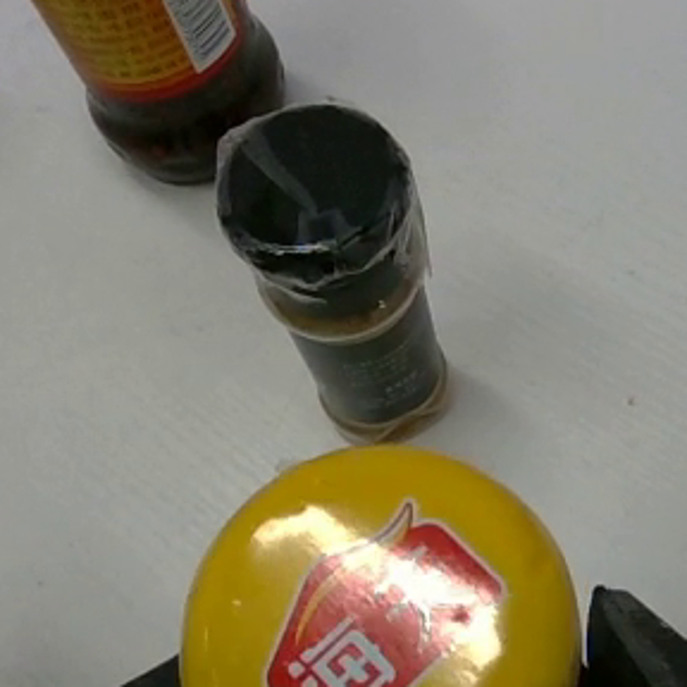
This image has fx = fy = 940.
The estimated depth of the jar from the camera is 26 cm.
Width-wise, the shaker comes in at 4 cm.
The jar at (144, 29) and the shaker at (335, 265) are 12 cm apart.
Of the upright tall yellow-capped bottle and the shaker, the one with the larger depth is the shaker.
